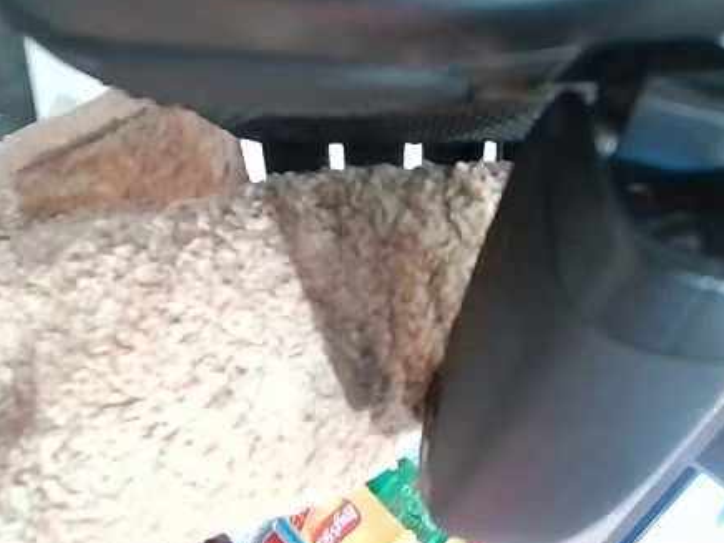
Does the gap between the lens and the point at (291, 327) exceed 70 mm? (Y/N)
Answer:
Y.
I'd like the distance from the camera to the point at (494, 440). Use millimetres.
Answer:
78 mm.
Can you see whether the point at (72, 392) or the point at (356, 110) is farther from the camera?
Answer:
The point at (72, 392).
